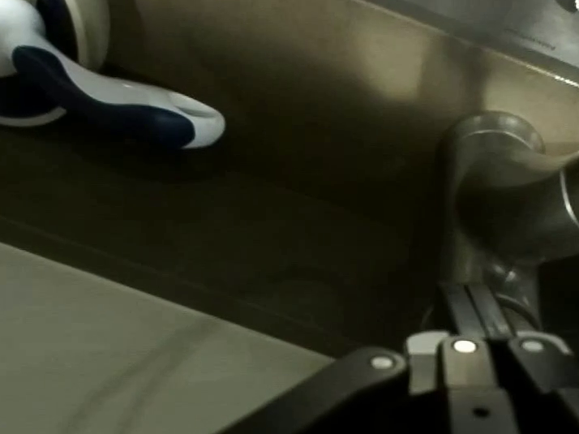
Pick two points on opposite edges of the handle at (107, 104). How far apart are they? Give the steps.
Physical size ≈ 2.7 cm
Edges: (100, 124), (119, 78)
Apparent size = √((119 − 100)² + (124 − 78)²) = 50 px
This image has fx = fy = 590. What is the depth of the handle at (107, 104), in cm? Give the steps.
Depth = focal length × physical size ÷ apparent size = 590 × 2.7 ÷ 50 = 31.9 cm
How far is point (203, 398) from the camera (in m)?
0.309
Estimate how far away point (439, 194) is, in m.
0.315
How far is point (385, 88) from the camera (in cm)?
33.6
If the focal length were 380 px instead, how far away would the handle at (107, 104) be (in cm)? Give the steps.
Depth = focal length × physical size ÷ apparent size = 380 × 2.7 ÷ 50 = 20.5 cm
